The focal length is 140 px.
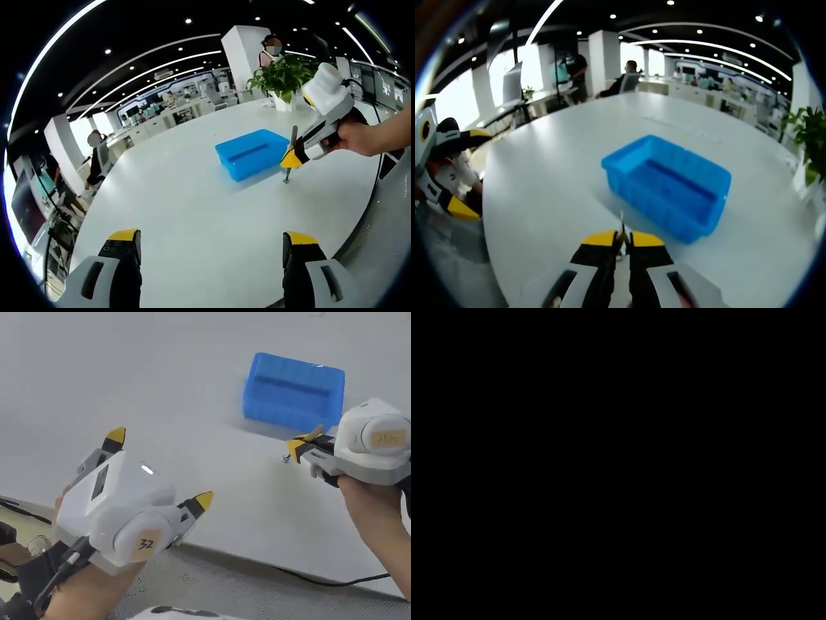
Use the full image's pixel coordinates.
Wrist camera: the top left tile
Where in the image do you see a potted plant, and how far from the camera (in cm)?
(282, 73), 47.9 cm

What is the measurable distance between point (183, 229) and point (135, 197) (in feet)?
0.770

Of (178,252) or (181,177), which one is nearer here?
(178,252)

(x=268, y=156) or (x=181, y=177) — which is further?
(x=181, y=177)

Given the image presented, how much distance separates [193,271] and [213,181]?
0.214 metres

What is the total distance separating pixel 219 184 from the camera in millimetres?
320

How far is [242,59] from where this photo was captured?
2021mm

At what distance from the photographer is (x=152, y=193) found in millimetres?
368

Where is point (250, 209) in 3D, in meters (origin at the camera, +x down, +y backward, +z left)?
(0.079, -0.238, -0.071)

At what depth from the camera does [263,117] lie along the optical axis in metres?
0.639

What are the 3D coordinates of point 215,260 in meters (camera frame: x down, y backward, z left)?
(0.144, -0.174, -0.004)

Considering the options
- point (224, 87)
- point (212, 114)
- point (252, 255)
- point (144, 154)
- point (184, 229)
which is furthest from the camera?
point (224, 87)

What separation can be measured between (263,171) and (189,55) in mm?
4848

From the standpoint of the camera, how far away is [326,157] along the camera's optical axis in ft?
0.893

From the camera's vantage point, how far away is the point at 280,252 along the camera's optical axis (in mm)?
153

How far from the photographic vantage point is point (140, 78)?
11.321ft

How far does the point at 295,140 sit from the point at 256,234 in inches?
7.03

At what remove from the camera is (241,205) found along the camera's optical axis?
0.251 metres
